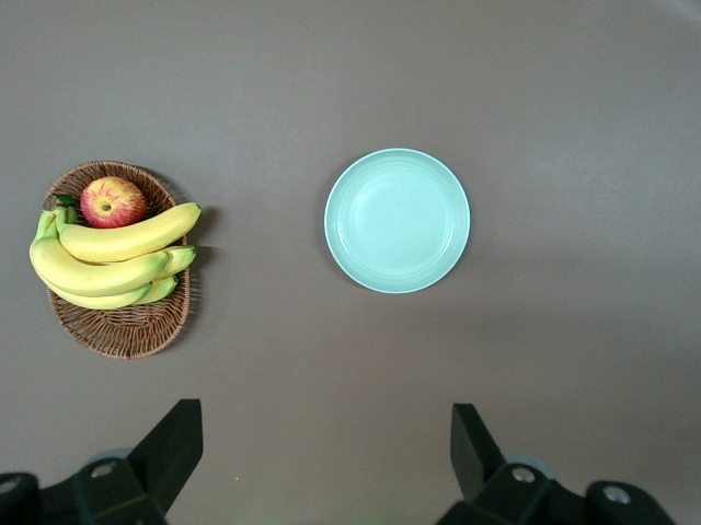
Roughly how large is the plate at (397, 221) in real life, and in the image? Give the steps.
Actual span ≈ 20.0 cm
Edges: (324, 221), (470, 221)
Span in pixels = 470 − 324 = 146 px
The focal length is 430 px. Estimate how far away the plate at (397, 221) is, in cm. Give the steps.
Depth = focal length × actual span / span in pixels = 430 × 20.0 / 146 = 58.9 cm
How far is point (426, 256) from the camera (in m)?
0.61
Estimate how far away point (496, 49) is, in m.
0.57
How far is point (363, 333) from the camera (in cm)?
63.4
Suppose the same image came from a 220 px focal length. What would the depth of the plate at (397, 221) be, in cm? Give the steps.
Depth = focal length × actual span / span in pixels = 220 × 20.0 / 146 = 30.1 cm
